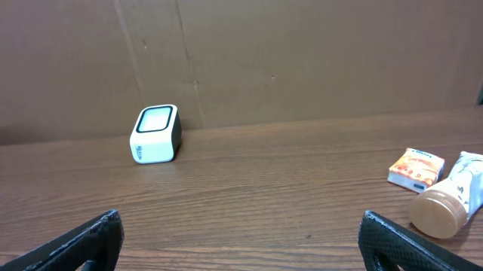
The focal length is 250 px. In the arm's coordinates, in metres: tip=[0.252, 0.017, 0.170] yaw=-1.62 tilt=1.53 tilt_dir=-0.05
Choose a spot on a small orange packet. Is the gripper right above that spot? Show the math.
Small orange packet: pixel (415, 167)
Going straight down, the gripper lands: below the image
Offset right in the image ≈ 0.237 m
Offset up in the image ≈ 0.227 m
Image right, in the arm's axes = (cos(yaw), sin(yaw)) = (cos(-1.62), sin(-1.62)) = (-0.049, -0.999)
Image up, in the arm's axes = (-sin(yaw), cos(yaw)) = (0.999, -0.049)
Move = offset right × image right + offset up × image up = 0.237 × (-0.049, -0.999) + 0.227 × (0.999, -0.049) = (0.215, -0.248) m
Target = tip + move = (0.252, 0.017) + (0.215, -0.248) = (0.467, -0.231) m
Length of the move = √(0.215² + (-0.248)²) = 0.328 m
Lined up (within 0.02 m)? 0.328 ≥ 0.02, so no
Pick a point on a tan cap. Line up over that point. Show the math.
Tan cap: pixel (453, 199)
Going straight down, the gripper lands: below the image
Offset right in the image ≈ 0.217 m
Offset up in the image ≈ 0.137 m
Image right, in the arm's axes = (cos(yaw), sin(yaw)) = (cos(-1.62), sin(-1.62)) = (-0.049, -0.999)
Image up, in the arm's axes = (-sin(yaw), cos(yaw)) = (0.999, -0.049)
Move = offset right × image right + offset up × image up = 0.217 × (-0.049, -0.999) + 0.137 × (0.999, -0.049) = (0.126, -0.223) m
Target = tip + move = (0.252, 0.017) + (0.126, -0.223) = (0.378, -0.206) m
Length of the move = √(0.126² + (-0.223)²) = 0.256 m
Lined up to begin with (within 0.02 m)? 0.256 ≥ 0.02, so no
